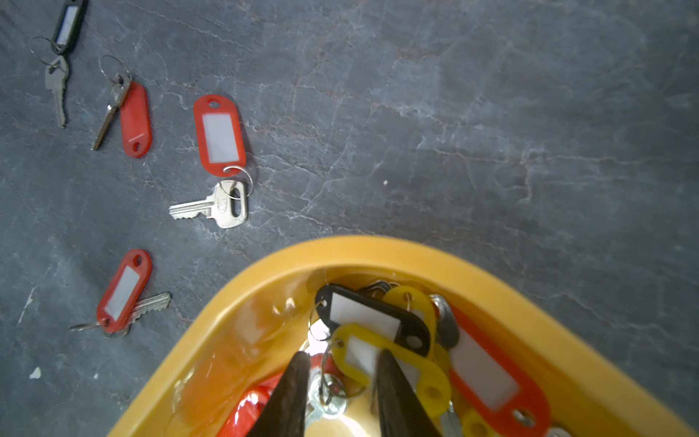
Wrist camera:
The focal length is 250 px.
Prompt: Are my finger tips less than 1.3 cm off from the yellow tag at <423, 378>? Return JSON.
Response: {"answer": false}

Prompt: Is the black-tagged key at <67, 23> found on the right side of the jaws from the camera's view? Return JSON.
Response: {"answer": false}

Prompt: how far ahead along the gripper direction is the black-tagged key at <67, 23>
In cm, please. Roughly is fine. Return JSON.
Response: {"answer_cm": 16}

